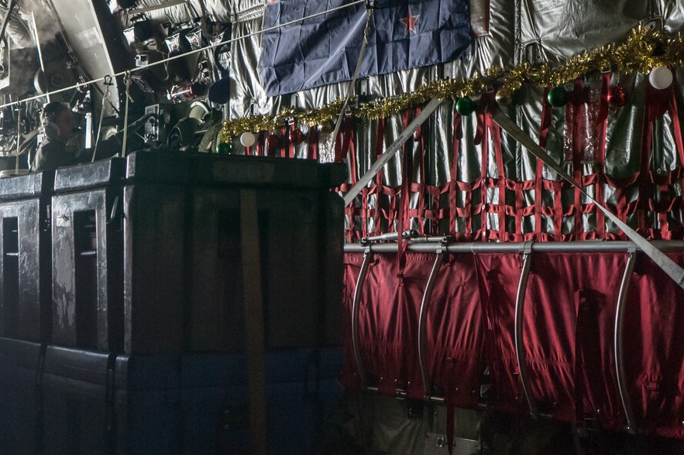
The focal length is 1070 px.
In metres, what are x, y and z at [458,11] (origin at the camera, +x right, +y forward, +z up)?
(0.86, 7.80, 1.60)

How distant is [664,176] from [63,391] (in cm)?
376

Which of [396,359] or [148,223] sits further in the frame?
[396,359]

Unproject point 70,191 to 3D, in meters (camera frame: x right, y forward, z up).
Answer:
(-1.17, 4.61, 0.16)

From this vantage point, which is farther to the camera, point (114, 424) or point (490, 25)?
point (490, 25)

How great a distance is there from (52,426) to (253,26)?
629 centimetres

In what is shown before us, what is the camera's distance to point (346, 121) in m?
8.88

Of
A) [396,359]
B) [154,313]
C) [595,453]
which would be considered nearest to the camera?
[154,313]

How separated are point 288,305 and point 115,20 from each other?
878 centimetres

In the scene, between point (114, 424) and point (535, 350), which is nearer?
point (114, 424)

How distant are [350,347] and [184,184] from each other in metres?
4.68

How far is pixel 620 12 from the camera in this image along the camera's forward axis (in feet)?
21.8

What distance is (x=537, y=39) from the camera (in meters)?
7.23

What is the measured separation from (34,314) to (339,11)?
4.77 m

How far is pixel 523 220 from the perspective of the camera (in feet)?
24.1

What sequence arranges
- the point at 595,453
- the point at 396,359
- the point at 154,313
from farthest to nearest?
the point at 396,359 > the point at 595,453 > the point at 154,313

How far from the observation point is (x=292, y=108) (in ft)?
31.8

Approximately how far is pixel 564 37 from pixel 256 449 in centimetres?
395

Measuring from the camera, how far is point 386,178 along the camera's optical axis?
8.57 metres

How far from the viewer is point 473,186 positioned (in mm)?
7727

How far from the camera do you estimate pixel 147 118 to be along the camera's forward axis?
10861mm

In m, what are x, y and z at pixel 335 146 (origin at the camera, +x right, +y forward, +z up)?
(-0.06, 9.02, 0.69)

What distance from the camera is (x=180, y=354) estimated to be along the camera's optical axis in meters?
4.17
